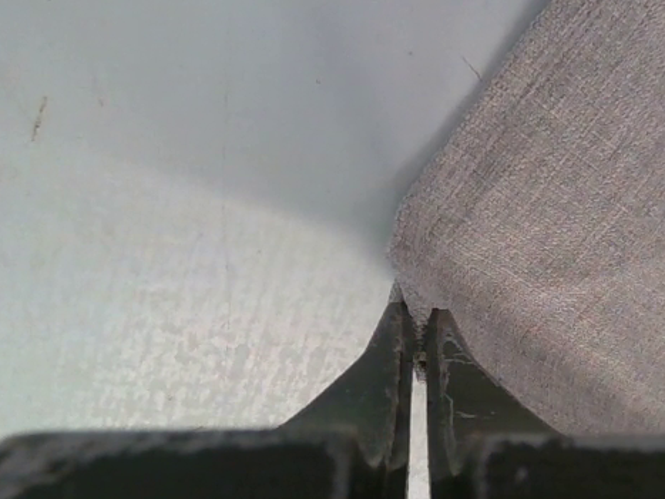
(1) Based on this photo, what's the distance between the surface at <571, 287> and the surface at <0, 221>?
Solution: 14.1 cm
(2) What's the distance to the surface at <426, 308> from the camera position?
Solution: 16.5 cm
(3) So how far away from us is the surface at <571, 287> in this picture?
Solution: 16.9 cm
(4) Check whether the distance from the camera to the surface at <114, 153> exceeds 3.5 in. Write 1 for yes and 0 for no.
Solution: 1
